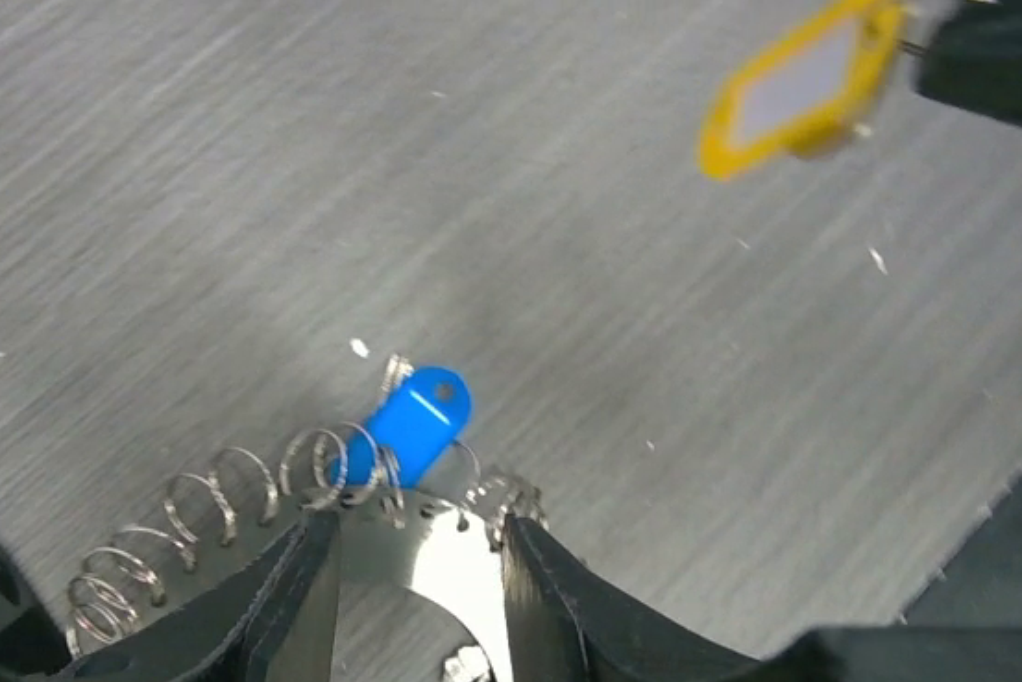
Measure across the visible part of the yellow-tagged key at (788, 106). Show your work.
True span ≈ 4.3 cm
Opposite edges: (702, 168), (903, 26)
Apparent span = √((903 - 702)² + (168 - 26)²) = 246 px
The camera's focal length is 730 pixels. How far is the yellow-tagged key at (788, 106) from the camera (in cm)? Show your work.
Distance from the camera = focal length × true span / apparent span = 730 × 4.3 / 246 = 12.8 cm
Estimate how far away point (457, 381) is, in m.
0.213
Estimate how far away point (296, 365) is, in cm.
20.7
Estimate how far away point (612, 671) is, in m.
0.068
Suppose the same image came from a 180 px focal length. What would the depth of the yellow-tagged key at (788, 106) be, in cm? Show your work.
Distance from the camera = focal length × true span / apparent span = 180 × 4.3 / 246 = 3.1 cm
